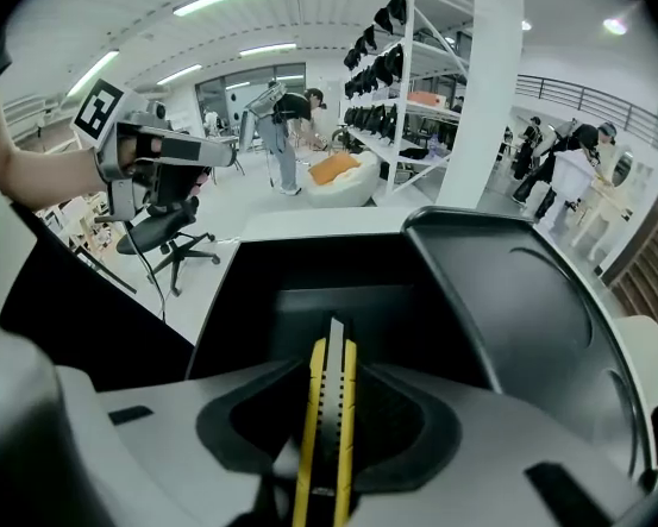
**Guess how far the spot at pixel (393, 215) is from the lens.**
0.26 metres.

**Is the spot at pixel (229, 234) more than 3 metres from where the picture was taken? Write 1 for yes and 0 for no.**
0

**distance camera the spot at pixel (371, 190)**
1.76 metres.

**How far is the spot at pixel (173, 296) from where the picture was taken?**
1.11 metres.

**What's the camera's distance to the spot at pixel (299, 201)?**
2.11 metres.

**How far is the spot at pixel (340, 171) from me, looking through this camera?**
1.95 metres.

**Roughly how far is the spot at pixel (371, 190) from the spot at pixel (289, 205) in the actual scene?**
0.95 metres.

